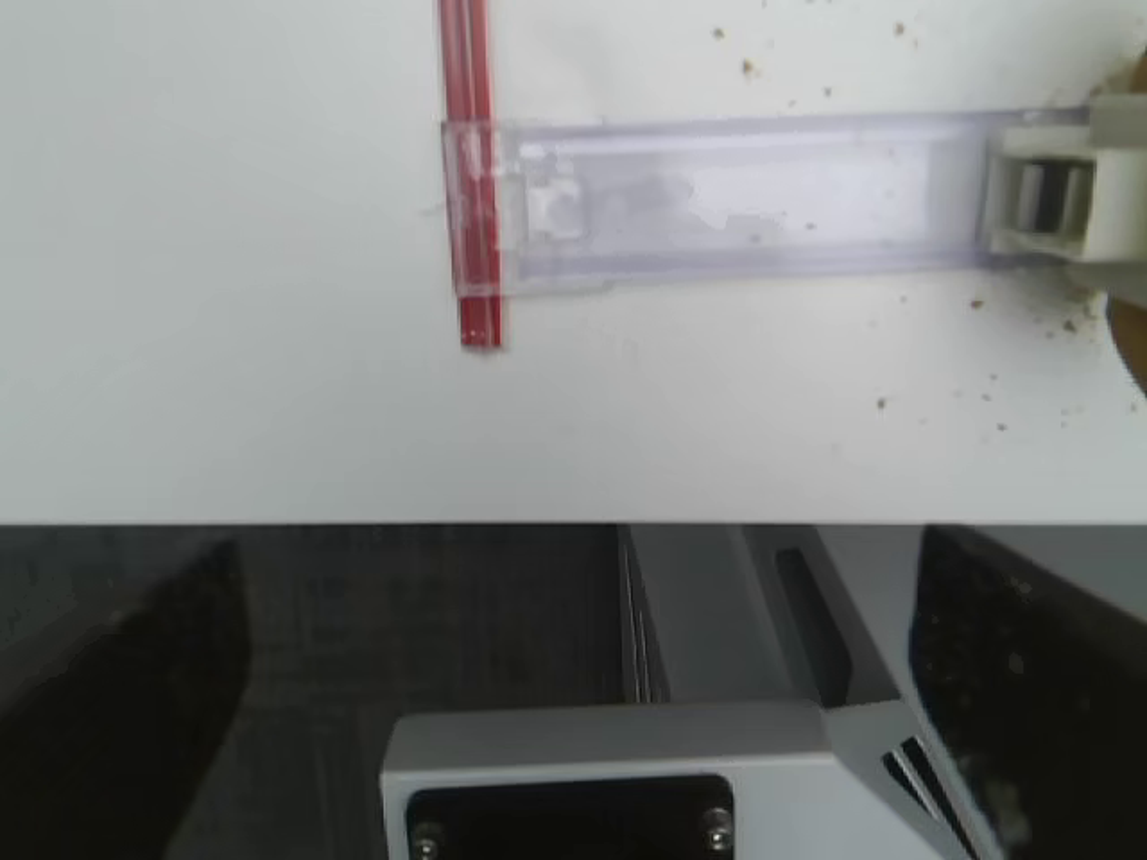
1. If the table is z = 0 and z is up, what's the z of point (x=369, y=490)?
0.000m
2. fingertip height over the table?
0.103m
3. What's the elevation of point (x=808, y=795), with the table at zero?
0.025m
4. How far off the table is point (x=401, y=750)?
0.020m
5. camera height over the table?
0.209m
